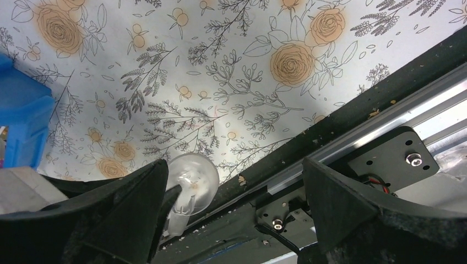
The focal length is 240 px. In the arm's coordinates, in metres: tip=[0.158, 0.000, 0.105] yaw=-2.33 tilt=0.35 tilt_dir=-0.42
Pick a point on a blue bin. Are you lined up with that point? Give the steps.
Blue bin: at (26, 100)
Spot straight below the gripper: (248, 98)
Offset right in the image ≈ -0.209 m
Offset up in the image ≈ 0.007 m
Image right, in the arm's axes = (cos(yaw), sin(yaw)) = (cos(-2.33), sin(-2.33)) = (-0.688, -0.725)
Image up, in the arm's axes = (-sin(yaw), cos(yaw)) = (0.725, -0.688)
Move = offset right * image right + offset up * image up = -0.209 * (-0.688, -0.725) + 0.007 * (0.725, -0.688) = (0.149, 0.147) m
Goal = tip + move = (0.158, 0.000) + (0.149, 0.147) = (0.307, 0.147) m
Distance to move = sqrt(0.149^2 + 0.147^2) = 0.209 m
Lined up (within 0.02 m)? 0.209 >= 0.02, so no
